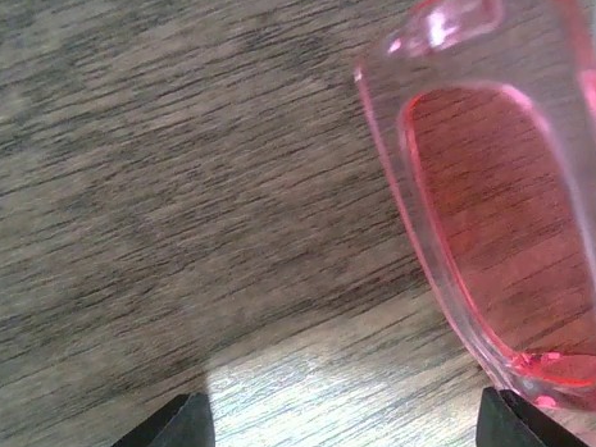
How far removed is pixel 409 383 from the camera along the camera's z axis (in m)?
0.106

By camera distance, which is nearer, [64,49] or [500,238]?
[64,49]

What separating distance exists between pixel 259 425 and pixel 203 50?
0.071 meters

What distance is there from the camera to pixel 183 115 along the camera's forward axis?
8.4 cm

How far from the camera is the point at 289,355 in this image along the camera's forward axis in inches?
3.88

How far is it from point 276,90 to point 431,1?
0.103 feet

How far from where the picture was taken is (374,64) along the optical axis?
88 millimetres

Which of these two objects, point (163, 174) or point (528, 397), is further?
point (528, 397)

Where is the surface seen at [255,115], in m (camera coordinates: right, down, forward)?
(-0.007, -0.018, 0.086)

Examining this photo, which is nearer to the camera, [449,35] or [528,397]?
[449,35]

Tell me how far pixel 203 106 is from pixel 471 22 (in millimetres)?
50

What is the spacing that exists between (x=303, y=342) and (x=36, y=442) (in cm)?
5.1

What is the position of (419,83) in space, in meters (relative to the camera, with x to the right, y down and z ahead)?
(0.022, -0.025, 0.090)

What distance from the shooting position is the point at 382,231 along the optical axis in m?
0.096

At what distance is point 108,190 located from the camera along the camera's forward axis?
0.278ft

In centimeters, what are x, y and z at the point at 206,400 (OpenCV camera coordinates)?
(-1.7, 3.4, 9.6)

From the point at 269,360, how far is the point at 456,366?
0.042 meters

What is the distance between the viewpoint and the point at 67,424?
9.3 cm

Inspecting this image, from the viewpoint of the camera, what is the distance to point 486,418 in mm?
88

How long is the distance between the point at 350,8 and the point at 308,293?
5.1 cm

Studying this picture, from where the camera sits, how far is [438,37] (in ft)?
0.292
